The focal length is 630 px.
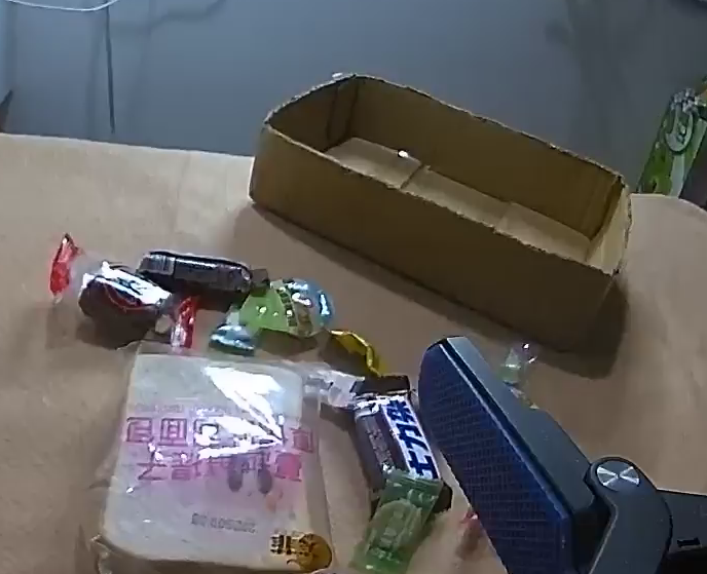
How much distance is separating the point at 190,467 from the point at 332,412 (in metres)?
0.102

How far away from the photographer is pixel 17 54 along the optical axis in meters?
0.758

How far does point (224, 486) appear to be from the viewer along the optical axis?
0.223m

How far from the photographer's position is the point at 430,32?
34.07 inches

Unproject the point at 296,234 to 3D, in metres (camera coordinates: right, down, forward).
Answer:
(-0.039, -0.036, 0.432)

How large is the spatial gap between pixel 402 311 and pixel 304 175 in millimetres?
109

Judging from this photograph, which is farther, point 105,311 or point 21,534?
point 105,311

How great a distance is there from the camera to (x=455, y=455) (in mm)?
106

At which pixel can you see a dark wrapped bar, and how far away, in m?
(198, 272), 0.345 m

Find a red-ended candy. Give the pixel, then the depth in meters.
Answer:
[116, 296], 0.302 meters

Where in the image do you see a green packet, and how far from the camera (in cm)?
(397, 528), 25.8 cm

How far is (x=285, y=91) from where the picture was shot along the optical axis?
0.876 m

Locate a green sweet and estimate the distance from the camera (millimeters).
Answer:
(274, 307), 344 millimeters

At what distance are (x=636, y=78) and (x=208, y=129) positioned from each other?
74.0 centimetres

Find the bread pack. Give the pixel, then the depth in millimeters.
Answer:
[213, 480], 224 millimeters

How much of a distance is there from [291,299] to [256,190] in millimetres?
121

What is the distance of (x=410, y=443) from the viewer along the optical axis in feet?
0.940

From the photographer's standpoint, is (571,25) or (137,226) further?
(571,25)

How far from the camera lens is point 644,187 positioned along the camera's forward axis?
3.637 ft

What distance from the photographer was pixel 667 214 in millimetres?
595

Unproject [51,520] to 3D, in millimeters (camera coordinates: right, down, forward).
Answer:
(-113, 100, 225)

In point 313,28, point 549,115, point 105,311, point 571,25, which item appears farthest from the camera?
point 549,115
